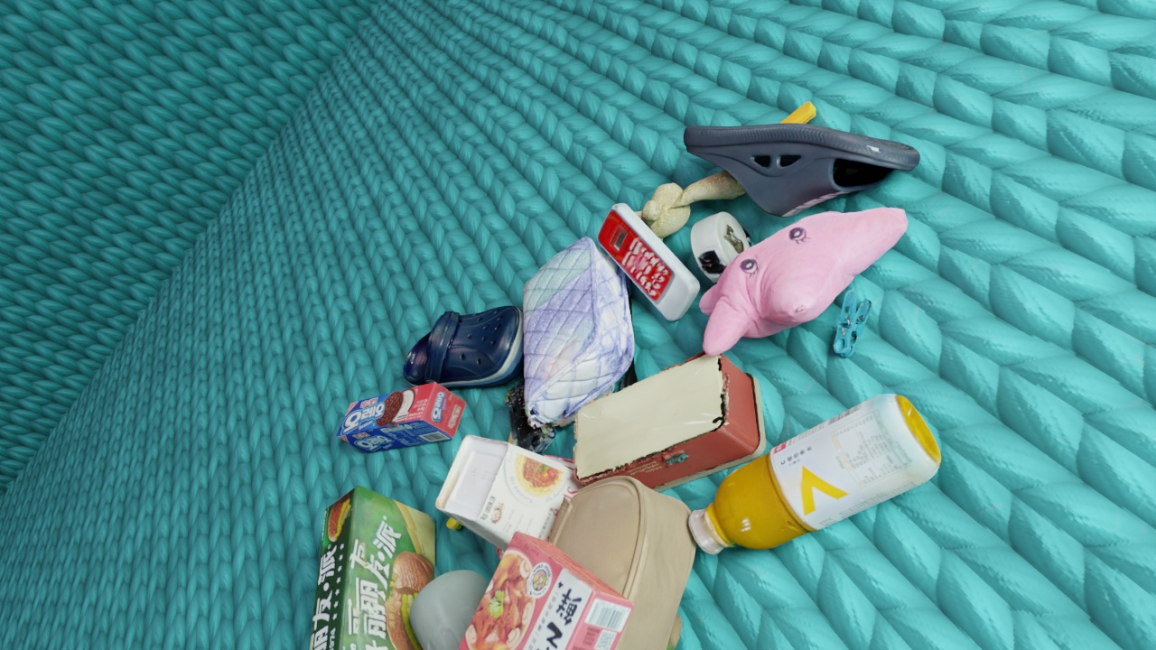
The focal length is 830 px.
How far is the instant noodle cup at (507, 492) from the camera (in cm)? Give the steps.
Edges: (462, 441), (576, 492)
Physical size across the view ~ 12.0 cm
Size in pixels = sqrt((576 - 462)**2 + (492 - 441)**2) = 125 px
Distance = focal length * physical size / size in pixels = 830 * 12.0 / 125 = 79.7 cm
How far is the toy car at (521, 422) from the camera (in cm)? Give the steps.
Edges: (507, 392), (545, 449)
Physical size across the view ~ 7.6 cm
Size in pixels = sqrt((545 - 507)**2 + (449 - 392)**2) = 69 px
Distance = focal length * physical size / size in pixels = 830 * 7.6 / 69 = 91.4 cm
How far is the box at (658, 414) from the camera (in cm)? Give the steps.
Edges: (574, 460), (760, 396)
Physical size across the view ~ 17.7 cm
Size in pixels = sqrt((760 - 574)**2 + (460 - 396)**2) = 197 px
Distance = focal length * physical size / size in pixels = 830 * 17.7 / 197 = 74.6 cm
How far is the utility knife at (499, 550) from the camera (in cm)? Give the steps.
Edges: (511, 434), (498, 556)
Physical size across the view ~ 13.4 cm
Size in pixels = sqrt((511 - 498)**2 + (556 - 434)**2) = 123 px
Distance = focal length * physical size / size in pixels = 830 * 13.4 / 123 = 90.4 cm
